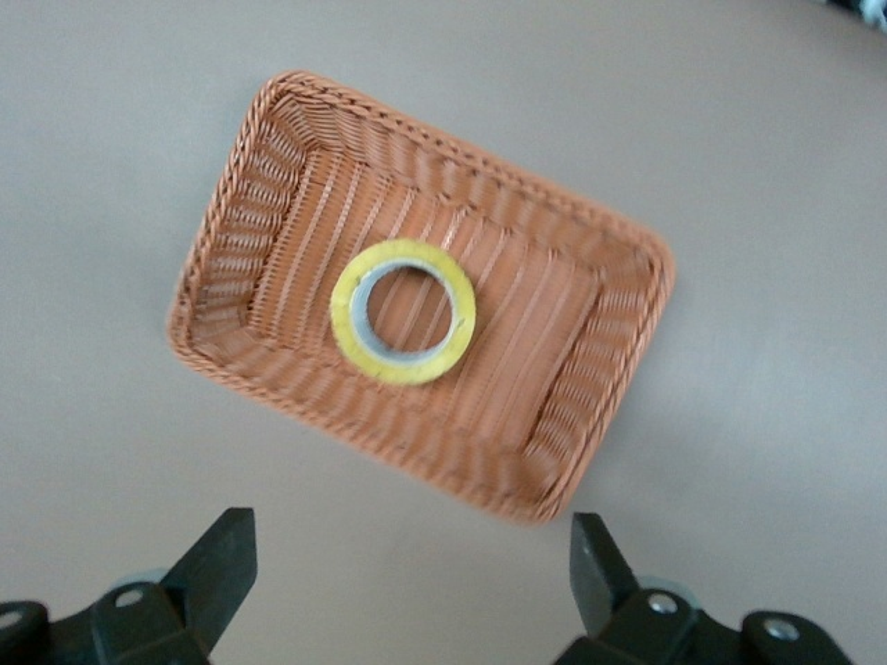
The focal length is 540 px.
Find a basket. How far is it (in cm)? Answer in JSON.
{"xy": [237, 263], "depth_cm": 44.5}
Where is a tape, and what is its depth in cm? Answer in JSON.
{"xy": [404, 371], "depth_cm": 42.3}
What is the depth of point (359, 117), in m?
0.404
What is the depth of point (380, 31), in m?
0.451
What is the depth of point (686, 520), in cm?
47.5
